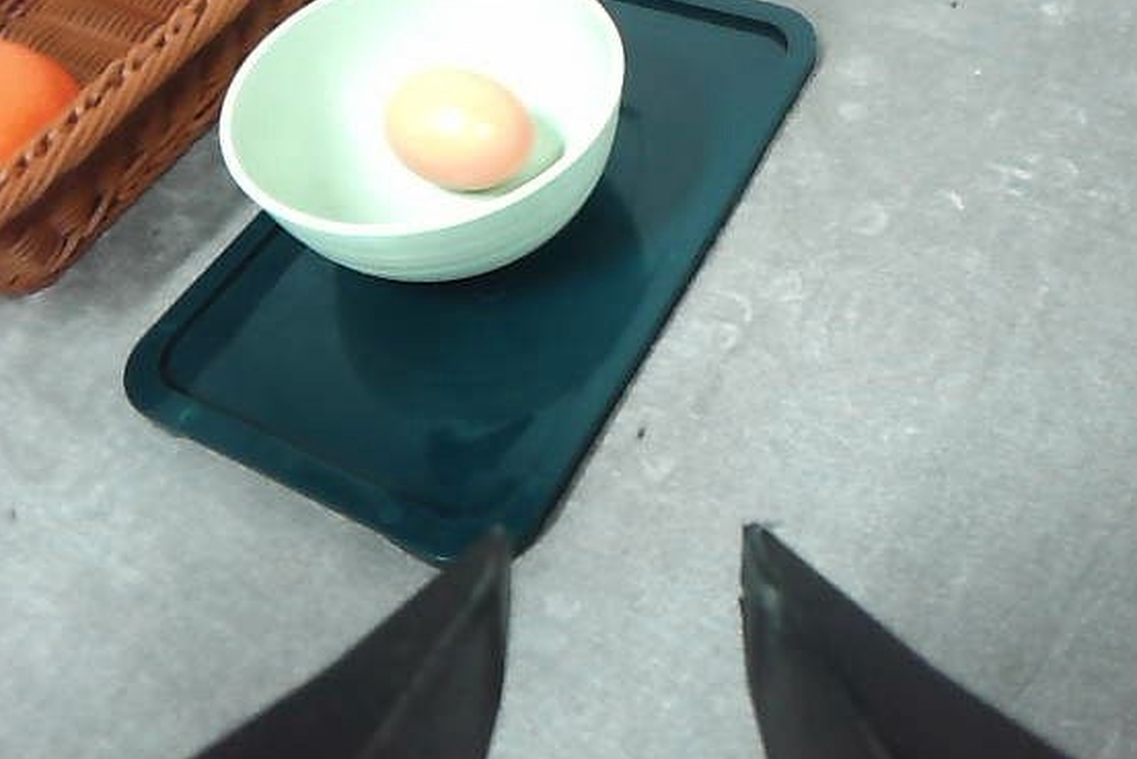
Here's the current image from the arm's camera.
**I need the orange at (x=9, y=89) at the tray at (x=436, y=410). Do I move it left or right in the picture? Return JSON.**
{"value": "right"}

**left or right: which way does the egg go to reach the orange at (x=9, y=89)? Return JSON.**
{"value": "left"}

**Which horizontal direction does the tray at (x=436, y=410) take toward the basket at (x=155, y=40) in this image, right or left? Return JSON.**
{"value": "left"}

**Would the robot find the egg narrow enough for its fingers, which open to 5 inches? Return JSON.**
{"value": true}

**Which direction, right or left, gets the bowl at (x=305, y=147) over to the orange at (x=9, y=89)? Return JSON.**
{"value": "left"}

**Please state whether the tray at (x=436, y=410) is down or up from the bowl at (x=305, y=147) in the image frame. Return JSON.**
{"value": "down"}

**Quick one: in the image, is the basket at (x=155, y=40) down or up from the tray at (x=436, y=410)? Return JSON.**
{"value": "up"}

